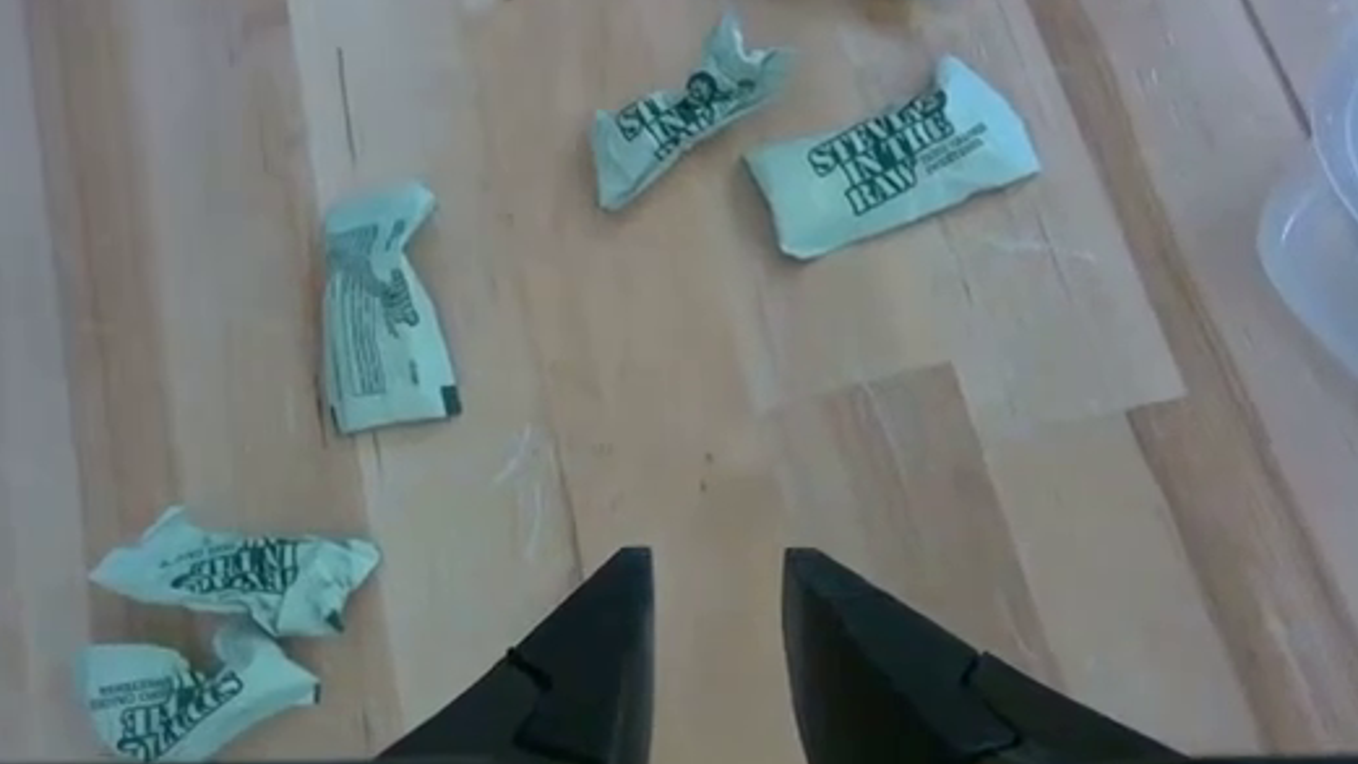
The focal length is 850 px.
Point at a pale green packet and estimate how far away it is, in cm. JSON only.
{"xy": [858, 181], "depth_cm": 18.7}
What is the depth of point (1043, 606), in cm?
16.9
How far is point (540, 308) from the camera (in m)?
0.197
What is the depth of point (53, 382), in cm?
21.0
